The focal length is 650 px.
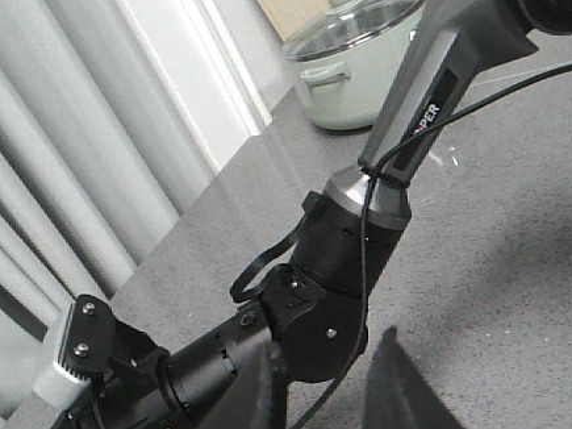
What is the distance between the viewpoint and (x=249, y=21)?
119.8cm

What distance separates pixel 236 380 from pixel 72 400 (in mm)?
310

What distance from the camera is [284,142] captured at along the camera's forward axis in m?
1.067

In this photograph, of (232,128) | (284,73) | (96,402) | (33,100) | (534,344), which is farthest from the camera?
(284,73)

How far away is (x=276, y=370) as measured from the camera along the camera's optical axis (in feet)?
0.327

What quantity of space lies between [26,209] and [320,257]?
1.745 feet

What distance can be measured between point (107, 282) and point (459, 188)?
48.9cm

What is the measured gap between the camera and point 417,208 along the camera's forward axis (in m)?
0.730

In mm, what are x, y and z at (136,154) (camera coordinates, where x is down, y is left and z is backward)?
(-86, 214, -946)

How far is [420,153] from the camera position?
0.369 m

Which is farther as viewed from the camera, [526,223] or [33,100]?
[33,100]

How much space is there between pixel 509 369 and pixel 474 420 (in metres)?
0.051

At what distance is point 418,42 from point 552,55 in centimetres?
62.9

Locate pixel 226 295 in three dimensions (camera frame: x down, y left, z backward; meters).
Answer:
(0.093, 0.068, -0.753)

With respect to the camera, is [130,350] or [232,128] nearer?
[130,350]

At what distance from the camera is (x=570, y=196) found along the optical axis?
2.060ft

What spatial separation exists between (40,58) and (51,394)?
612mm

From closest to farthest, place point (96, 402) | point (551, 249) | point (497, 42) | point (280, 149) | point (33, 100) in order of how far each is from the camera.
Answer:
1. point (497, 42)
2. point (96, 402)
3. point (551, 249)
4. point (33, 100)
5. point (280, 149)

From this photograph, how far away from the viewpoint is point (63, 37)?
0.867 m

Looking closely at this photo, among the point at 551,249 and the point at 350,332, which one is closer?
the point at 350,332

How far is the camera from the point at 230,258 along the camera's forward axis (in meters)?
0.822

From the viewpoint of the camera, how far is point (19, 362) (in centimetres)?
79.4

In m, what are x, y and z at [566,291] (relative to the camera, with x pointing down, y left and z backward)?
(0.064, -0.232, -0.527)
